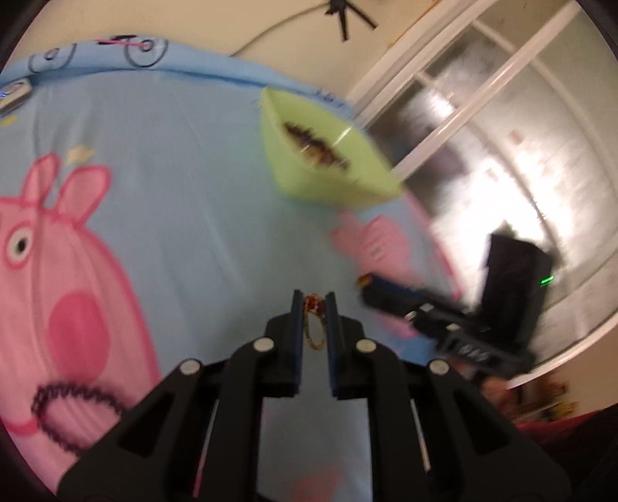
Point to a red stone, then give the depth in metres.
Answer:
(313, 304), 0.130 metres

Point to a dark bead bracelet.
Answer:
(73, 405)

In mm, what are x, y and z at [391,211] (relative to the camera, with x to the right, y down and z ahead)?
(126, -53, 360)

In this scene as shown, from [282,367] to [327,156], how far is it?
0.941ft

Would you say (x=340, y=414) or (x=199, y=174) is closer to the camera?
(x=340, y=414)

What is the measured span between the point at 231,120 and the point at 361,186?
179 millimetres

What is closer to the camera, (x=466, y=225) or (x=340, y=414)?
(x=340, y=414)

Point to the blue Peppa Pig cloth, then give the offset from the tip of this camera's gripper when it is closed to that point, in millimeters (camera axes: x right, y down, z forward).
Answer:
(174, 192), offset (-101, -73, 22)

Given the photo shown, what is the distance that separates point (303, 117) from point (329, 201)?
147mm

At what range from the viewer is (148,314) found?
0.336 ft

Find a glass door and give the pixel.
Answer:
(482,127)

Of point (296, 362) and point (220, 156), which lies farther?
point (220, 156)

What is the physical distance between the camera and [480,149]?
425 mm

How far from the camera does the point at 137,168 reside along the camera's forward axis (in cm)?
14.1

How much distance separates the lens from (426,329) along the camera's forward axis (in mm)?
139

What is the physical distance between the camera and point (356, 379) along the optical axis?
66 mm

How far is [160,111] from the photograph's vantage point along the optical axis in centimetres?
18.7

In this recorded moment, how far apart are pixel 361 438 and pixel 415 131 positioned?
0.659 metres

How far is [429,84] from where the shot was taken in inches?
18.74

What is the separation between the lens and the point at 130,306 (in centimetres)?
9.8

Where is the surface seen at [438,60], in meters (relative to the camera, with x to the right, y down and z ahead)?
(0.349, -0.505, 0.432)
